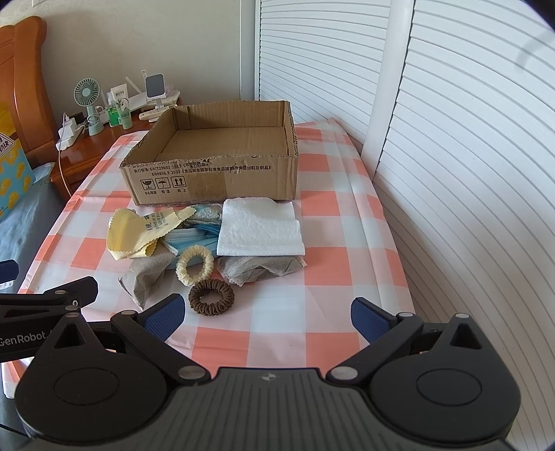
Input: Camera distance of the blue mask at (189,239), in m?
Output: 0.303
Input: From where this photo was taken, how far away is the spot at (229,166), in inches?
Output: 12.8
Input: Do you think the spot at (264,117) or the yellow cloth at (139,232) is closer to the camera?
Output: yellow cloth at (139,232)
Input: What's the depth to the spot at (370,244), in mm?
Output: 321
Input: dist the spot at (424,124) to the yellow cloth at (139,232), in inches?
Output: 17.3
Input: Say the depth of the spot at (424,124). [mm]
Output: 320
